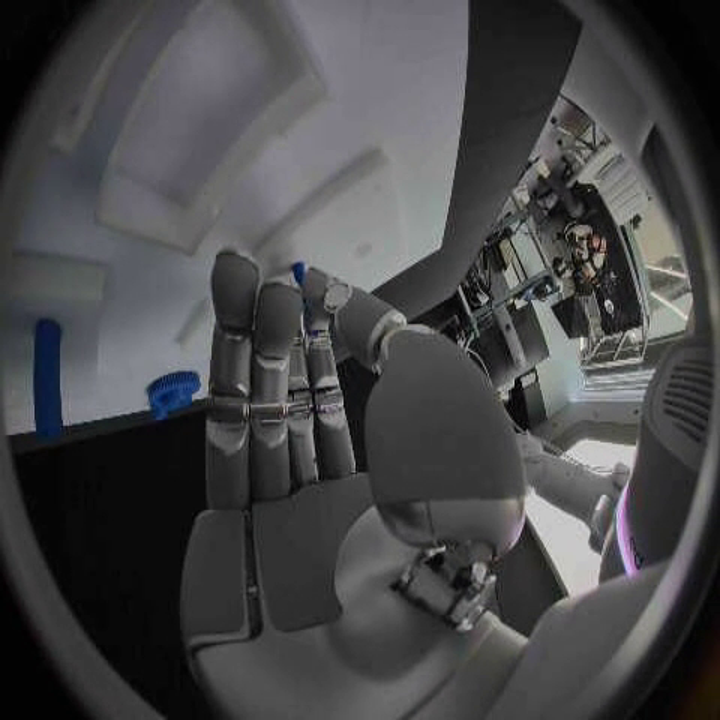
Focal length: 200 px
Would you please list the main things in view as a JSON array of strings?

["gray robot hand", "pale board with recessed shapes", "blue toothed wheel", "blue rod", "cluttered background with equipment"]

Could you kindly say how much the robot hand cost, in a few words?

Sorry, the photo can't show that.

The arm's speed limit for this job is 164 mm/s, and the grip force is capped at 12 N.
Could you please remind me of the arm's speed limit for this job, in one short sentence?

The arm's speed limit for this job is 164 mm/s.

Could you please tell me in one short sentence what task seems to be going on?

A robot hand seems to be handling a small blue part at a pale board with recessed shapes.

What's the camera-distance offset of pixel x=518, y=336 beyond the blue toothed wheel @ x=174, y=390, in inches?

My estimate is 34.9 inches.

